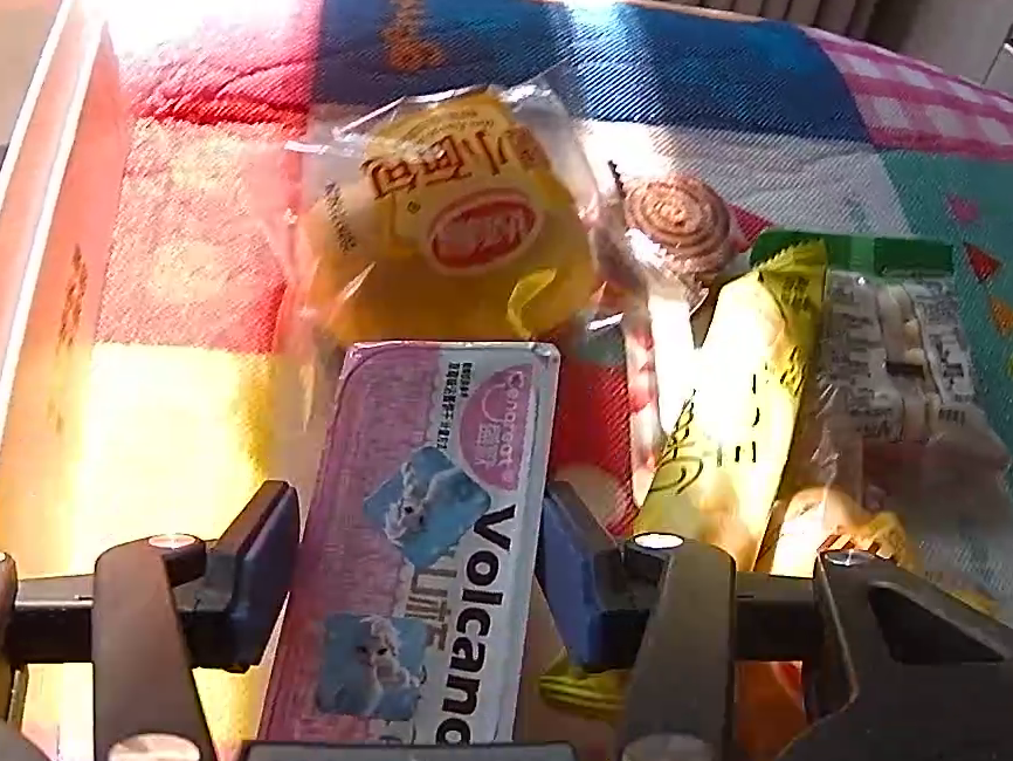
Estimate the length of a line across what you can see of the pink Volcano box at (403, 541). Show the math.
Actual size ≈ 3.3 cm
Edges: (305, 527), (533, 560)
Size in pixels = √((533 - 305)² + (560 - 527)²) = 230 px
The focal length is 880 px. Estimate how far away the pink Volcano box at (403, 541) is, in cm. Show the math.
Distance from the camera = focal length × actual size / size in pixels = 880 × 3.3 / 230 = 12.6 cm
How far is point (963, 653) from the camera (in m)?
0.067
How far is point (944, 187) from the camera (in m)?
0.276
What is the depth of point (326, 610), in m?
0.117
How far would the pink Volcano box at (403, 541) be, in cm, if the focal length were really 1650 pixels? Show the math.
Distance from the camera = focal length × actual size / size in pixels = 1650 × 3.3 / 230 = 23.7 cm
